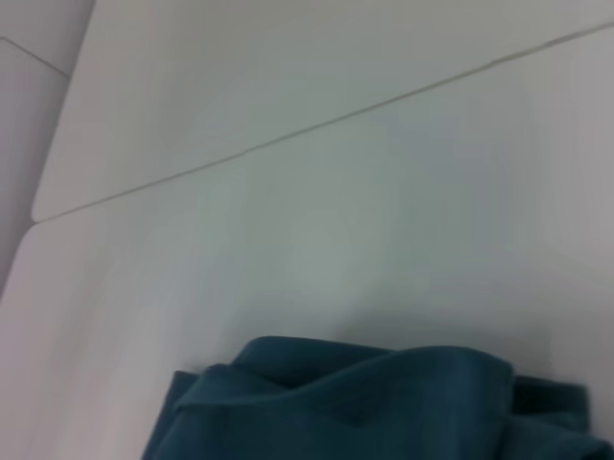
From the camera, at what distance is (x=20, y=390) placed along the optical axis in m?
0.524

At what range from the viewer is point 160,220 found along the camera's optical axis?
47.5cm

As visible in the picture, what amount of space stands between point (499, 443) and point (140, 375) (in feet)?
0.931

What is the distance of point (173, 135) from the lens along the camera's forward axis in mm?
515

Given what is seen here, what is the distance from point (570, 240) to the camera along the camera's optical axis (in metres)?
0.252

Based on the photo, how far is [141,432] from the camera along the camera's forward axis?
1.287 feet

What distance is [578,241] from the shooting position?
250 mm

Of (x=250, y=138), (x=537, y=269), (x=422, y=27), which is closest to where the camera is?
(x=537, y=269)

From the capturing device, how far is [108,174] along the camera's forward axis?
0.569 m

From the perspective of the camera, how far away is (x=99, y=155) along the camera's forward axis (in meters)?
0.600

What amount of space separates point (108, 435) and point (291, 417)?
0.217 metres

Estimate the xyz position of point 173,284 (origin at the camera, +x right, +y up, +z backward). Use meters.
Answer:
(-0.103, -0.038, -0.432)

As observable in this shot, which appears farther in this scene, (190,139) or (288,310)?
(190,139)

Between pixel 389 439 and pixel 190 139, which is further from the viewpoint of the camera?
pixel 190 139

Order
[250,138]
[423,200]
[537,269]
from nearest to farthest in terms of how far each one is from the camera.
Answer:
[537,269] < [423,200] < [250,138]

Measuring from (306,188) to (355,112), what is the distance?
0.189 ft

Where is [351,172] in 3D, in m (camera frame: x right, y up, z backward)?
(0.024, 0.037, -0.354)

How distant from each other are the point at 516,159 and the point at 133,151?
1.251 feet

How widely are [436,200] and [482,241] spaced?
3.7 cm

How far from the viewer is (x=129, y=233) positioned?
1.648 feet

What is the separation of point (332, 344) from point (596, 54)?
0.186m

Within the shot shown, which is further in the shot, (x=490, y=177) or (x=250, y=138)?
(x=250, y=138)

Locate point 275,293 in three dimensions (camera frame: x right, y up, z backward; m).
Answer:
(-0.023, -0.038, -0.357)
